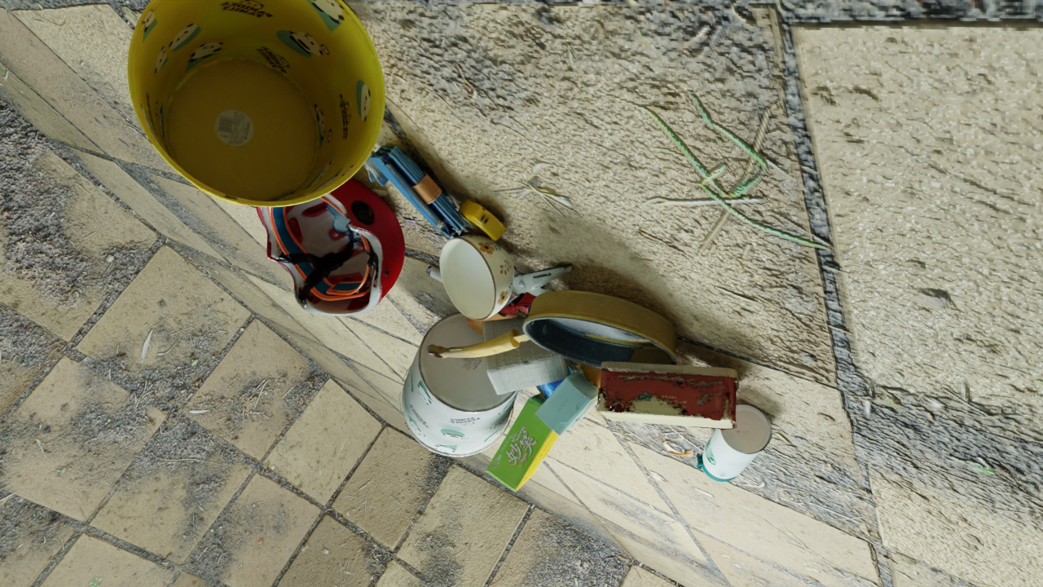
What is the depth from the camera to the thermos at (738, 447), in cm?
107.7
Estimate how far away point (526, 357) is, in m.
1.066
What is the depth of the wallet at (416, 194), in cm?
94.7
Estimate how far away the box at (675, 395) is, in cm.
93.8
